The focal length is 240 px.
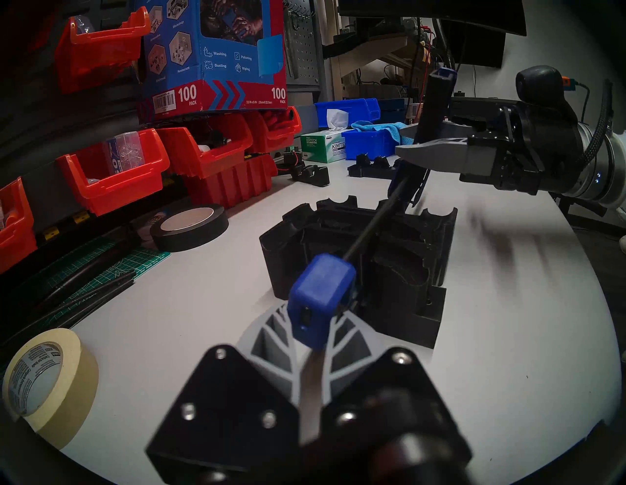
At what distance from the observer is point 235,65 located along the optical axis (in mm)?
281

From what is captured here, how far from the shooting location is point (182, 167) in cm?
32.7

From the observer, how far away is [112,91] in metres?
0.309

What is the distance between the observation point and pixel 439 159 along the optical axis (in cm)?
18.8

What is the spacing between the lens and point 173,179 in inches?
20.56

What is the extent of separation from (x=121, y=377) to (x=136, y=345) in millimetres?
31

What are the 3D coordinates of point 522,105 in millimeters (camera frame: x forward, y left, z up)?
(164, -182, 120)

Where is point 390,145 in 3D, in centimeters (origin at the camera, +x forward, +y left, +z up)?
(61.6, -20.9, 26.4)

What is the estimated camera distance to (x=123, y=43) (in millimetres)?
199

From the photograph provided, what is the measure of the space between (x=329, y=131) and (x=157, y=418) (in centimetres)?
71.0

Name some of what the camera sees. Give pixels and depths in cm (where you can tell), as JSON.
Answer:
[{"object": "cream tape roll", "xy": [43, 379]}, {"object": "black tape roll", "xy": [189, 227], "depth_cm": 30.7}]

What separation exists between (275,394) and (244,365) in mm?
15

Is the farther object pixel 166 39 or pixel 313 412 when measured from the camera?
pixel 166 39

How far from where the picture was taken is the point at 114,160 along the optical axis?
0.885 ft

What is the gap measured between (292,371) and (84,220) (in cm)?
52.2

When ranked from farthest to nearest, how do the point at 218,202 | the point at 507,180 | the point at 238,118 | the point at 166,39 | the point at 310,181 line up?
the point at 310,181 > the point at 218,202 > the point at 238,118 > the point at 166,39 > the point at 507,180

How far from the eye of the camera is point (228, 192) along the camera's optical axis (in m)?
0.413

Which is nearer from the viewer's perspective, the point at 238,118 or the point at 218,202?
the point at 238,118
